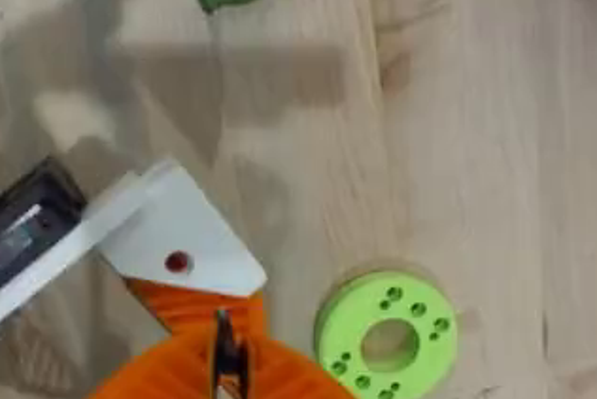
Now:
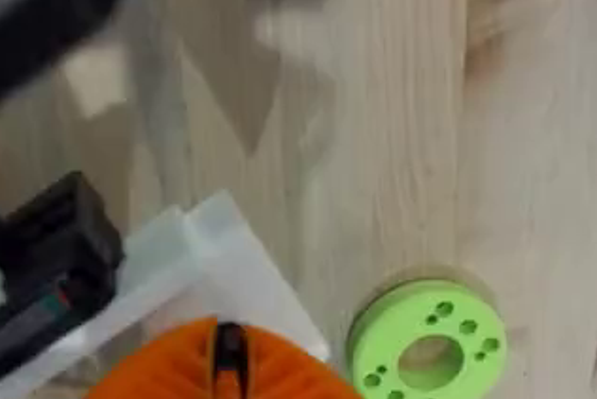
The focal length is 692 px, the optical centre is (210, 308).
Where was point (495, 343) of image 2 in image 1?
[445, 323]
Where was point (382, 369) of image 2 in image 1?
[347, 356]
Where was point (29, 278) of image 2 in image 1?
[9, 210]
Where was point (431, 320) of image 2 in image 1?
[384, 305]
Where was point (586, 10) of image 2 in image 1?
[475, 27]
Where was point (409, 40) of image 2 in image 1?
[330, 63]
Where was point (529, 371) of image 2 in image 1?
[484, 352]
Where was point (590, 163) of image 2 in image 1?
[503, 156]
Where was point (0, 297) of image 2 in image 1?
out of view
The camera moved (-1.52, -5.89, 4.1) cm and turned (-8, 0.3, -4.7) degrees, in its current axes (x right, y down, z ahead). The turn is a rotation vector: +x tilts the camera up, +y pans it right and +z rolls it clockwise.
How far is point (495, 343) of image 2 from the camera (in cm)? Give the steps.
In image 1: (445, 323)
Lens distortion: small
Without the rotation = (445, 323) rotated by (8, -0.3, 4.7) degrees = (444, 245)
Shift in y = 245 - 343 = -98 px
Pixels from centre = 245 - 308 = -63 px
Depth = (focal length × move down - pixels from centre × move ahead) / shift = (692 × (-5.89) - (-63) × 4.1) / (-98) = (-4075.88 - (-258.3)) / (-98) = -3817.58 / (-98) = 39.0 cm
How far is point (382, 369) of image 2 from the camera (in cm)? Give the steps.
In image 1: (347, 356)
Lens distortion: small
Without the rotation = (347, 356) rotated by (8, -0.3, 4.7) degrees = (343, 270)
Shift in y = 270 - 369 = -99 px
Pixels from centre = 270 - 308 = -38 px
Depth = (focal length × move down - pixels from centre × move ahead) / shift = (692 × (-5.89) - (-38) × 4.1) / (-99) = (-4075.88 - (-155.8)) / (-99) = -3920.08 / (-99) = 39.6 cm
